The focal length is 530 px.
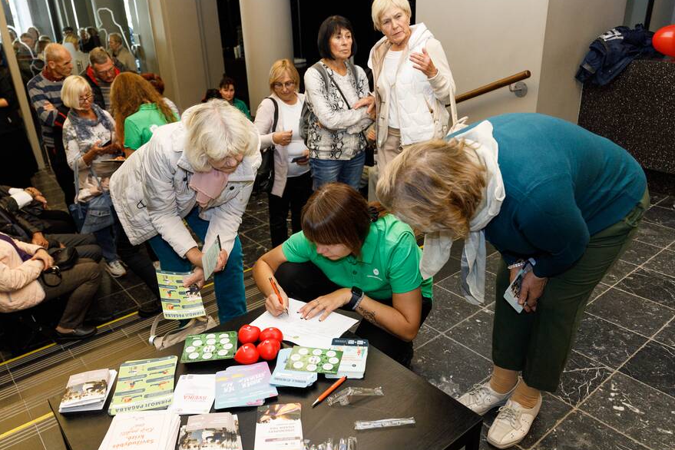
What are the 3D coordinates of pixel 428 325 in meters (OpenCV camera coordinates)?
(0.48, 0.53, 2.82)

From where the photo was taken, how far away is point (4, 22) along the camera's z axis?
6018mm

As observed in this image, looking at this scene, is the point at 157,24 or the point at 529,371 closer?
the point at 529,371

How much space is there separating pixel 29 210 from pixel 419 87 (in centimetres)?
264

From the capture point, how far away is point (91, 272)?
3.05m

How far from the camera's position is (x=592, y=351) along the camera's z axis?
102 inches

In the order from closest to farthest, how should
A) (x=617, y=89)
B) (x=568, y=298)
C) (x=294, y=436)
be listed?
(x=294, y=436)
(x=568, y=298)
(x=617, y=89)

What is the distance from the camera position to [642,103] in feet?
13.8

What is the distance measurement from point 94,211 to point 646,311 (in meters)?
3.26

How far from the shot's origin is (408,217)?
139 centimetres

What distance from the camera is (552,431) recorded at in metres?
2.11

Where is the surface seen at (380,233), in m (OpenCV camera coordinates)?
(0.15, 0.03, 1.88)

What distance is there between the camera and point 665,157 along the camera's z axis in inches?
166

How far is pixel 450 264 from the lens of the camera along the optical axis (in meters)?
3.46

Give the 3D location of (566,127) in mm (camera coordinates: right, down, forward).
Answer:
(661, -283, 1554)

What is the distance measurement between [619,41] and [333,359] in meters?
3.86

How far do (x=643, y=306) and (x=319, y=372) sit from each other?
2196 millimetres

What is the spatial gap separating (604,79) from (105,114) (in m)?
3.72

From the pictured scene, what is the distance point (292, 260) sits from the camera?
2127mm

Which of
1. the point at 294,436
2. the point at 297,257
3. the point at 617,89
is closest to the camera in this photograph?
the point at 294,436

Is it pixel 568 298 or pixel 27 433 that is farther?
pixel 27 433

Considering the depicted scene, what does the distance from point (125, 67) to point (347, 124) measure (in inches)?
198

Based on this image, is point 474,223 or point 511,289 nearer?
point 474,223
